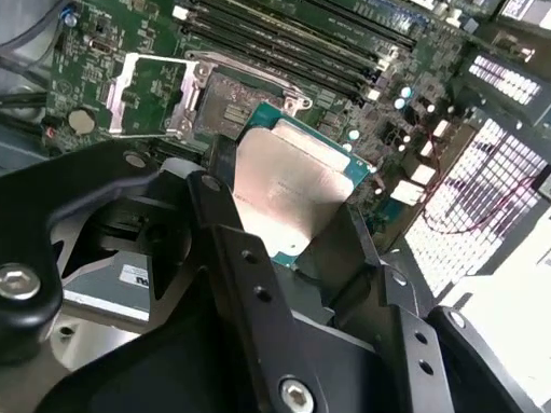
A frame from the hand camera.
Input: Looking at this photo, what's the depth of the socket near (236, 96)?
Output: 33.0 centimetres
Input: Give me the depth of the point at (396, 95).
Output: 33.6 centimetres
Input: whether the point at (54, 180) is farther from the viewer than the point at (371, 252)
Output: no
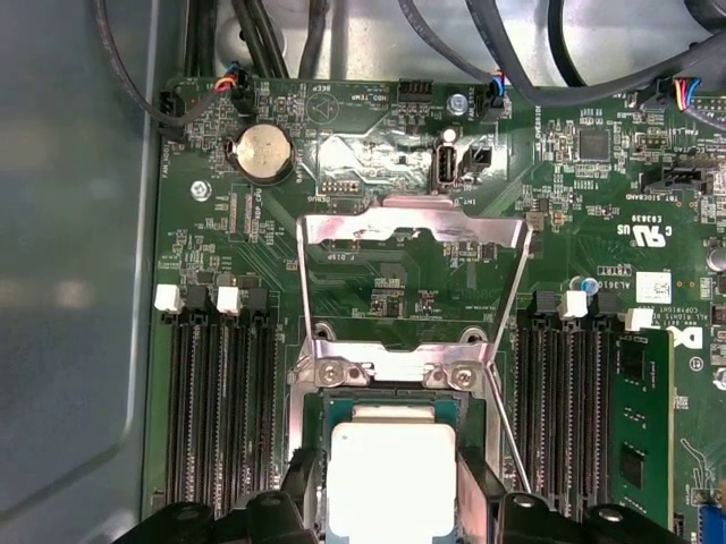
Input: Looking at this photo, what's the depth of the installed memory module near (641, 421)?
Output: 14.1 centimetres
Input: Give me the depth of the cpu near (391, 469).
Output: 14.4 centimetres
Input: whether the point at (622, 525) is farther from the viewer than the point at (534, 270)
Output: no
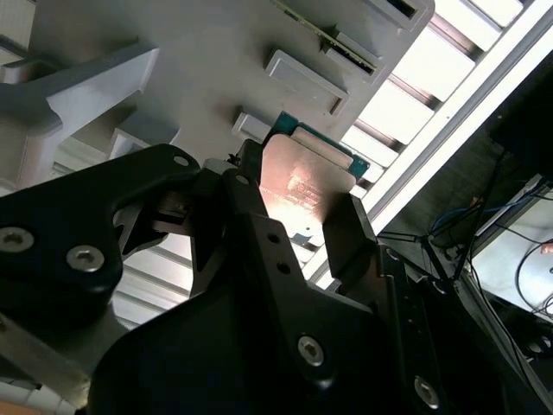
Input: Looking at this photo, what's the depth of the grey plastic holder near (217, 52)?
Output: 22.7 centimetres
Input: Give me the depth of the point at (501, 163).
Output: 116.0 centimetres
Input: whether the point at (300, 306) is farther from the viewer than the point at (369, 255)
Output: no
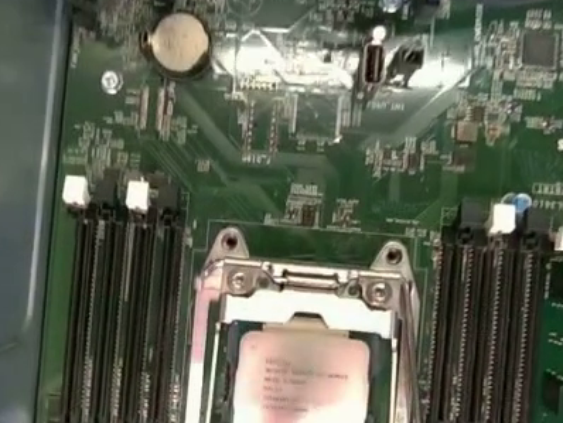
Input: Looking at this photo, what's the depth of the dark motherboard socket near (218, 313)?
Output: 18.7 centimetres
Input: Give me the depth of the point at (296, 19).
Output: 19.8 centimetres
